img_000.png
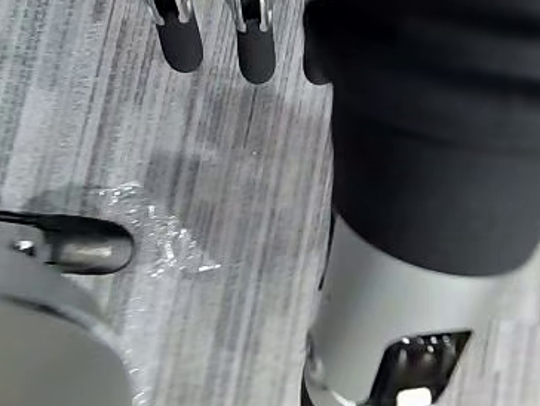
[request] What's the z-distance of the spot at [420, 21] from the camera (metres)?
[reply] 0.061 metres
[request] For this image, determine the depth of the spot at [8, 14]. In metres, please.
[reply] 0.596 metres
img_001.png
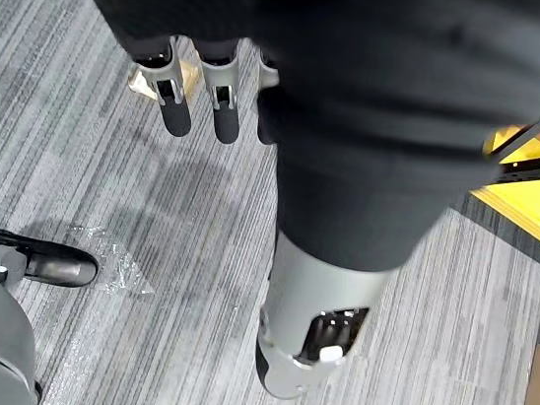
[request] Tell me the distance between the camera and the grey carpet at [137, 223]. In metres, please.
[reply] 0.576 metres
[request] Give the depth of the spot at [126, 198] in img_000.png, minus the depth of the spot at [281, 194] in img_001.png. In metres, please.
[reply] 0.515 metres
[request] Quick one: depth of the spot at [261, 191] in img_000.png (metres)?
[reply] 0.630 metres
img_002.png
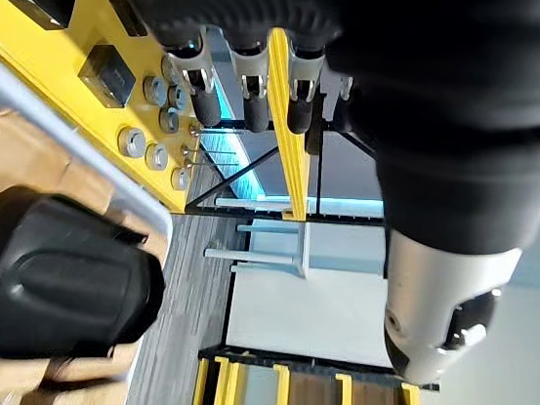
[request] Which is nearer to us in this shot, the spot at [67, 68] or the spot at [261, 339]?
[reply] the spot at [67, 68]
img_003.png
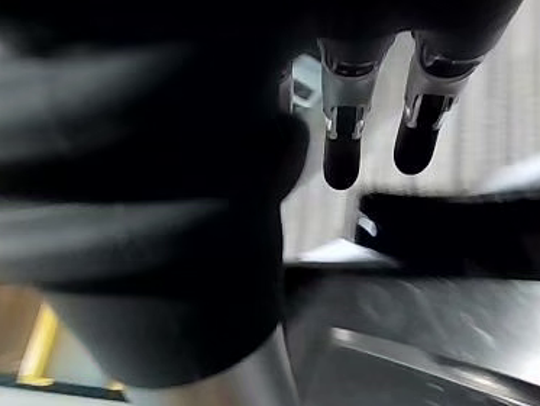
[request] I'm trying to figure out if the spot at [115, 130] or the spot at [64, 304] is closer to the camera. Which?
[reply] the spot at [115, 130]
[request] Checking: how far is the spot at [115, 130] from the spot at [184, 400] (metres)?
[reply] 0.043 metres
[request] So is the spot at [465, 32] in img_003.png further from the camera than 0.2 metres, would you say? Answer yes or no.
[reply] no
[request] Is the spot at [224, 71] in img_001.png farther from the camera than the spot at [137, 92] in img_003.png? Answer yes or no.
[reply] yes
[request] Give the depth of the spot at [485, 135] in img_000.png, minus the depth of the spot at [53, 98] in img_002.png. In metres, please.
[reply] -0.482 metres
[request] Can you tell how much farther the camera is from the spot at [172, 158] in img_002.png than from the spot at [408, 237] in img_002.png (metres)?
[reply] 0.834 metres
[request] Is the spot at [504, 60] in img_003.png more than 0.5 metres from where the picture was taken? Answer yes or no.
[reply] yes
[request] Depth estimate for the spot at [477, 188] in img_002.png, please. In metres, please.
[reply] 0.060 metres
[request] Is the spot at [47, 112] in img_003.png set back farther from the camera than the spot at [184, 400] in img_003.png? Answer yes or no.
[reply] no
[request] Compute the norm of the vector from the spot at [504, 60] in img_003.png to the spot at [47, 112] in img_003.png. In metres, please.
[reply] 0.917 metres
